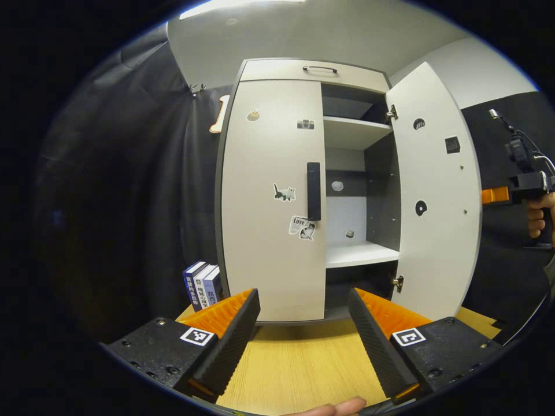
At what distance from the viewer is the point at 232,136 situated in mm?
420

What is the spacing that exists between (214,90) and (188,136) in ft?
1.449

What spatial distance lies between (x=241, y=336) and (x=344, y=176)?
2.528 ft

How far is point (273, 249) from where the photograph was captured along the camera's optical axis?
423mm

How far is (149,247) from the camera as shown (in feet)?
2.027

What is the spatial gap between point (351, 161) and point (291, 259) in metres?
0.571

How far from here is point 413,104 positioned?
1.022 feet

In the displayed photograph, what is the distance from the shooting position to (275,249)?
42.3cm

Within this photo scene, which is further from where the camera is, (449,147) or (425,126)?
(425,126)

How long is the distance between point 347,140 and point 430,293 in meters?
0.615

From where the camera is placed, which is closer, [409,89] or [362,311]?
[362,311]

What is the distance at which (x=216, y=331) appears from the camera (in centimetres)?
8.0

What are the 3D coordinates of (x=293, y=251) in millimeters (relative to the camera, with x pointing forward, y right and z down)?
(423, 37, 117)

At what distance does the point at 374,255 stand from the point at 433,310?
10.36 inches

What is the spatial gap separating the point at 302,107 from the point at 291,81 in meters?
0.129

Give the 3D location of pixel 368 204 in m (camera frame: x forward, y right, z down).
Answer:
(0.712, 0.382, -0.016)

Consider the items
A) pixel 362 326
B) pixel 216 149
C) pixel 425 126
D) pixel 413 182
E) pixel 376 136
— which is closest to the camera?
pixel 362 326

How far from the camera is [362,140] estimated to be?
0.581 metres

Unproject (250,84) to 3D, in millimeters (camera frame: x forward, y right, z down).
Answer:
(429, -99, -413)

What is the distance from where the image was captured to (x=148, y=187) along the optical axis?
24.72 inches

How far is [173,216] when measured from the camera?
782mm

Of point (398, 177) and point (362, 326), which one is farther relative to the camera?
point (398, 177)

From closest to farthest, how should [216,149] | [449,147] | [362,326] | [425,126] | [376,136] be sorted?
[362,326] → [449,147] → [425,126] → [376,136] → [216,149]
